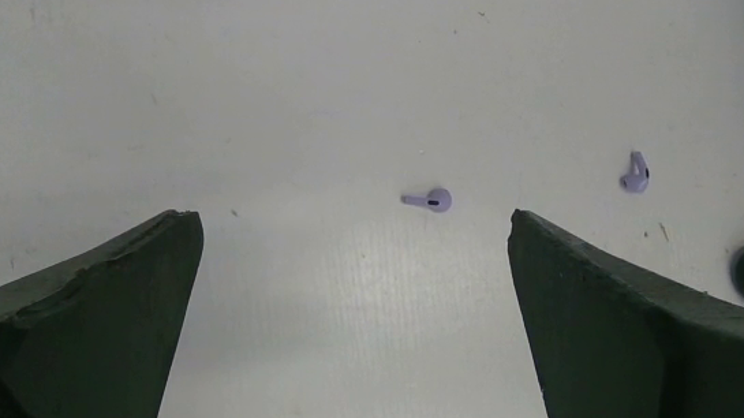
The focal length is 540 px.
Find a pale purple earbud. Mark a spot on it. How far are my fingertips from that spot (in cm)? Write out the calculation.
Where the fingertips would meet: pixel (350, 221), depth ≈ 14.9 cm
Pale purple earbud: pixel (636, 182), depth ≈ 39.9 cm
Ahead = object depth − fingertip depth = 39.9 − 14.9 = 25.0 cm
Right of the fingertips ≈ 21.5 cm
Down from the fingertips ≈ 0.1 cm
Straight-line distance = √(ahead² + right² + down²) = √(25.0² + 21.5² + 0.1²) = 33.0 cm
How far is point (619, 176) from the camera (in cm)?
40.6
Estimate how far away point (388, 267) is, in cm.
35.9
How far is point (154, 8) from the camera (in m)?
0.359
